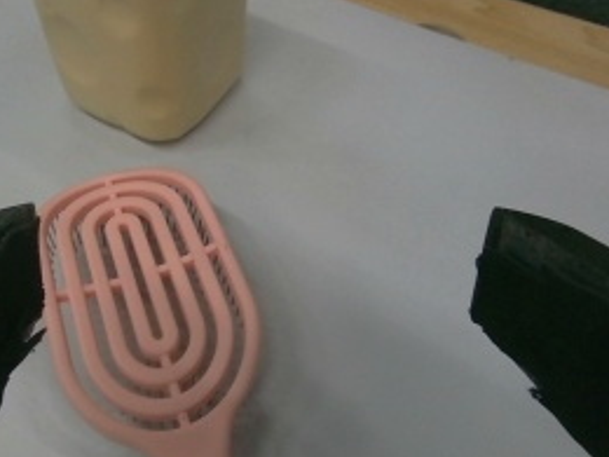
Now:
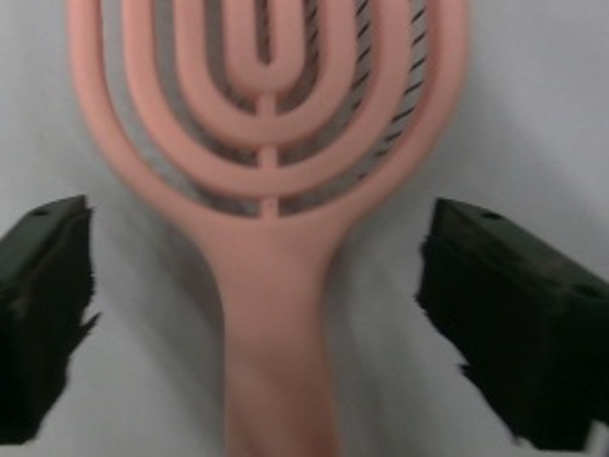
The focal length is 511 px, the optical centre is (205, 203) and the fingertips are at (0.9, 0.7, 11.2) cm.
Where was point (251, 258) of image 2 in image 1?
[180, 453]
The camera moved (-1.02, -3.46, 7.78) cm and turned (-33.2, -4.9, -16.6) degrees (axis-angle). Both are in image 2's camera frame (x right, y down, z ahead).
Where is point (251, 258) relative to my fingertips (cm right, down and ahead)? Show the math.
In image 1: (180, 453)
Lens distortion: small
Corrected for the turn = (180, 453) rotated by (33.2, 4.9, 16.6) degrees = (202, 133)
Disparity in y = 133 - 258 = -125 px
Pixels from centre = 133 - 203 = -70 px
Depth = (focal length × move down - pixels from centre × move ahead) / disparity = (511 × (-3.46) - (-70) × 7.78) / (-125) = (-1768.06 - (-544.6)) / (-125) = -1223.46 / (-125) = 9.8 cm
Right of the camera = (x - centre x) × depth / focal length = (251 - 205) × 9.8 / 511 = 0.9 cm
Down from the camera = (y - centre y) × depth / focal length = (258 - 203) × 9.8 / 511 = 1.1 cm
From the fingertips = (right, down, depth) - fingertips = (0.9, 1.1, 9.8) - (0.9, 0.7, 11.2) = (0.0, 0.4, -1.4) cm
Between the fingers? yes
